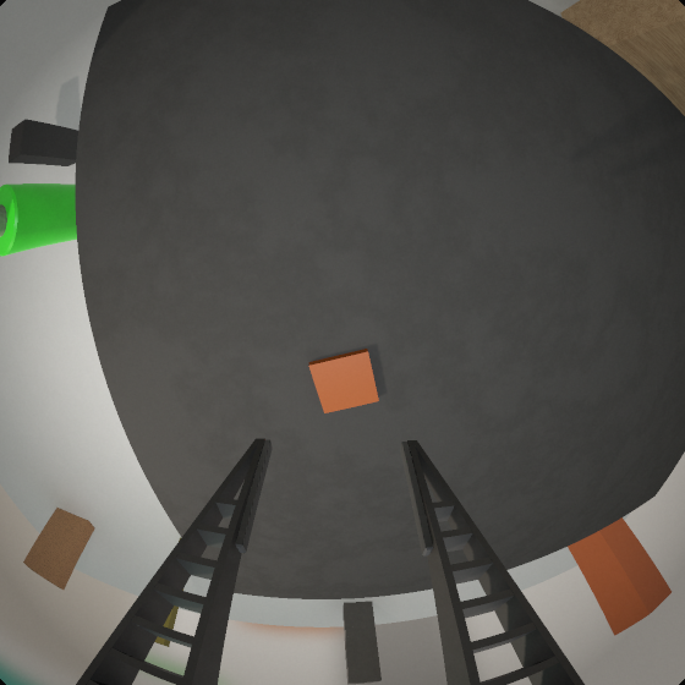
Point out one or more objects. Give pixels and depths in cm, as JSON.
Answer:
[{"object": "tile", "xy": [344, 381], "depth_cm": 27.2}]

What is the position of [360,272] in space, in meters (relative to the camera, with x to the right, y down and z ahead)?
(0.015, -0.058, 0.242)

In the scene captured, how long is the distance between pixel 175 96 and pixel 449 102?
23.9 cm

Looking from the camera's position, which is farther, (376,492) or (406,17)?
(376,492)

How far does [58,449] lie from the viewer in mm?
1373

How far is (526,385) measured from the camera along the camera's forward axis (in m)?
0.297

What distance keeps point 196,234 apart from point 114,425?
1.660m

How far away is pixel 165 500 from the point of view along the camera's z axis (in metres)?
0.350

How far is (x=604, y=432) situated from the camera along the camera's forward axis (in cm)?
35.2

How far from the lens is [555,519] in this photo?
44.7 cm

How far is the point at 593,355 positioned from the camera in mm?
289

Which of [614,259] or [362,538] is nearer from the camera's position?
[614,259]

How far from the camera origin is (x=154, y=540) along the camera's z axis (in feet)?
5.765

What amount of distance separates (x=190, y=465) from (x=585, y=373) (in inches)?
20.53

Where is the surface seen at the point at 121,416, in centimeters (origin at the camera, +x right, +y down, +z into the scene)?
(-27.1, 9.1, 28.9)

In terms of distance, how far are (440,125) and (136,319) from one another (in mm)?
331

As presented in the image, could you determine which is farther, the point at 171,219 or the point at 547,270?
the point at 547,270

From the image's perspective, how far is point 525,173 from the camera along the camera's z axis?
0.209m
